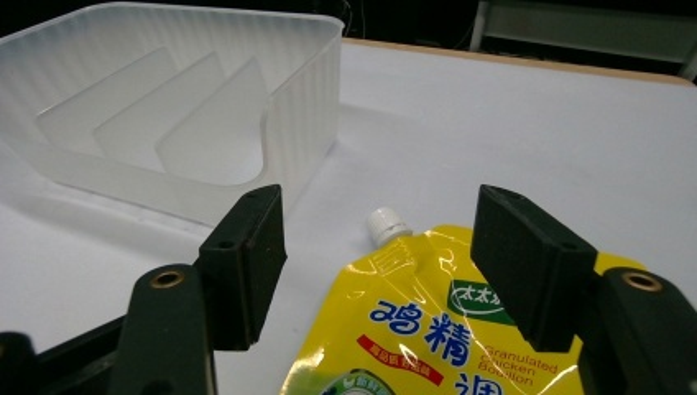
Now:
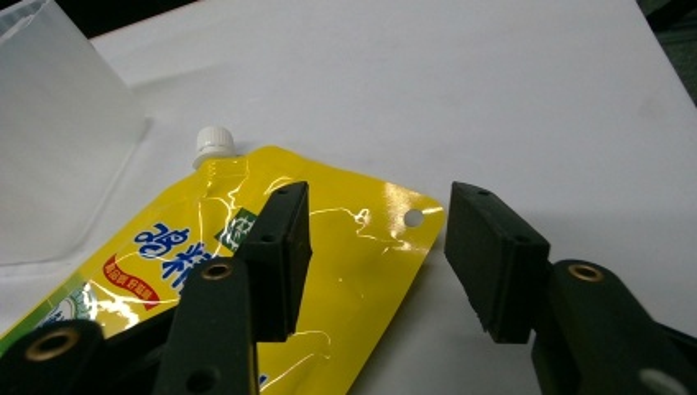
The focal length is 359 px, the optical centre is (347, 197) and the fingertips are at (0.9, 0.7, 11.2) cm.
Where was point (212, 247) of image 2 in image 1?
[454, 317]
